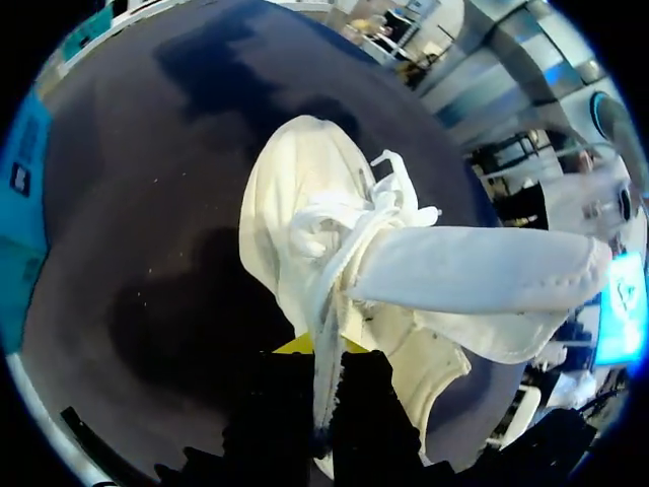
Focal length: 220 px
Does point column 301, row 69 appear closer to the camera than point column 487, row 182 in this picture? (Y/N) -> Y
Camera distance of point column 442, row 110 (centimetres)? -> 49.8
How much distance separates the camera from point column 246, row 175 (centimetres)? -> 19.5
Depth difference? point column 371, row 87 vs. point column 201, row 281. Give it in centimetres. -> 11.1
If I'm looking through this camera, how far away is point column 167, row 270 (centimetres)? -> 15.8
